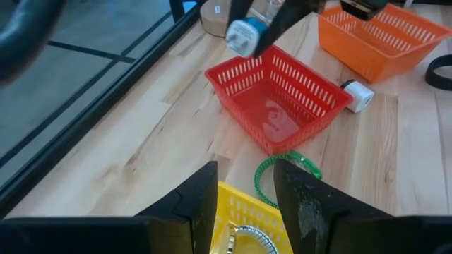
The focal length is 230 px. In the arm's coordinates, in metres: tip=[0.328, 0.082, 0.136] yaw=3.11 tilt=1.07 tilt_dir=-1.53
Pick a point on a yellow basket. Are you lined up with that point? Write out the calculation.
Yellow basket: pixel (241, 210)
Where the gripper would land, going straight down: (256, 244)
Offset right in the picture: about -0.012 m
Offset up in the picture: about 0.023 m
Picture right, in the arm's axes = (cos(yaw), sin(yaw)) = (cos(3.11), sin(3.11)) = (-1.000, 0.032)
Picture up, in the arm's axes = (-sin(yaw), cos(yaw)) = (-0.032, -1.000)
Move = offset right * picture right + offset up * picture up = -0.012 * (-1.000, 0.032) + 0.023 * (-0.032, -1.000) = (0.011, -0.023) m
Target = tip + move = (0.328, 0.082) + (0.011, -0.023) = (0.339, 0.059) m
Distance to move = sqrt(0.011^2 + (-0.023)^2) = 0.025 m
Lined up (within 0.02 m)? 0.025 >= 0.02, so no
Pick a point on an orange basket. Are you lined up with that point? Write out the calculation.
Orange basket: pixel (390, 46)
Where the gripper would land, going straight down: (256, 244)
Offset right in the picture: about 0.245 m
Offset up in the picture: about 0.293 m
Picture right, in the arm's axes = (cos(yaw), sin(yaw)) = (cos(3.11), sin(3.11)) = (-1.000, 0.032)
Picture up, in the arm's axes = (-sin(yaw), cos(yaw)) = (-0.032, -1.000)
Move = offset right * picture right + offset up * picture up = 0.245 * (-1.000, 0.032) + 0.293 * (-0.032, -1.000) = (-0.254, -0.285) m
Target = tip + move = (0.328, 0.082) + (-0.254, -0.285) = (0.074, -0.203) m
Distance to move = sqrt((-0.254)^2 + (-0.285)^2) = 0.382 m
Lined up (within 0.02 m)? 0.382 >= 0.02, so no
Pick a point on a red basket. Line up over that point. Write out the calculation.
Red basket: pixel (283, 101)
Where the gripper would land, going straight down: (256, 244)
Offset right in the picture: about 0.054 m
Offset up in the picture: about 0.192 m
Picture right, in the arm's axes = (cos(yaw), sin(yaw)) = (cos(3.11), sin(3.11)) = (-1.000, 0.032)
Picture up, in the arm's axes = (-sin(yaw), cos(yaw)) = (-0.032, -1.000)
Move = offset right * picture right + offset up * picture up = 0.054 * (-1.000, 0.032) + 0.192 * (-0.032, -1.000) = (-0.060, -0.190) m
Target = tip + move = (0.328, 0.082) + (-0.060, -0.190) = (0.268, -0.108) m
Distance to move = sqrt((-0.060)^2 + (-0.190)^2) = 0.199 m
Already lined up (within 0.02 m)? 0.199 >= 0.02, so no
